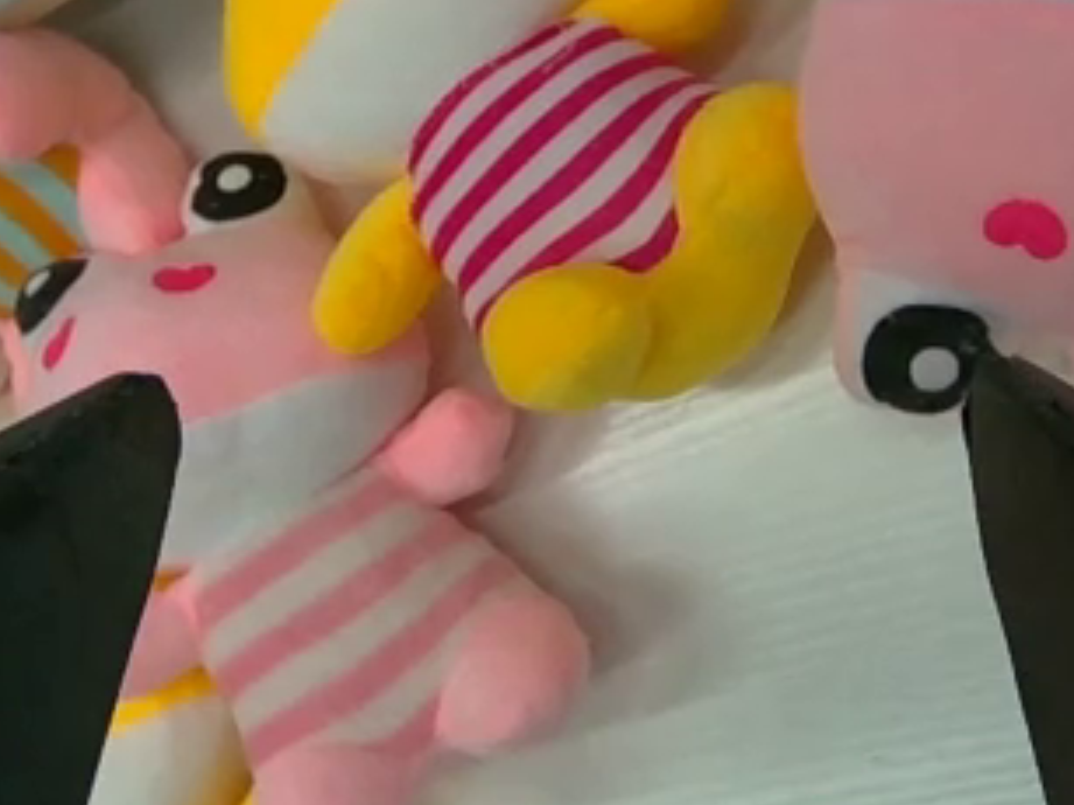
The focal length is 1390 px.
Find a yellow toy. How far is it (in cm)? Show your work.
Position in the image: (463, 12)
Opposite edges: (299, 167), (714, 29)
Size in the image = √((714 − 299)² + (167 − 29)²) = 437 px
True size ≈ 11.3 cm
Distance from the camera = focal length × true size ÷ size in the image = 1390 × 11.3 ÷ 437 = 35.9 cm
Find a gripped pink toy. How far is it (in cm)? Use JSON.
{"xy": [1072, 68], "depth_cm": 24.5}
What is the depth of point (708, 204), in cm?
31.1
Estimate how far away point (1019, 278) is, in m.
0.264
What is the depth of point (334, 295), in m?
0.345
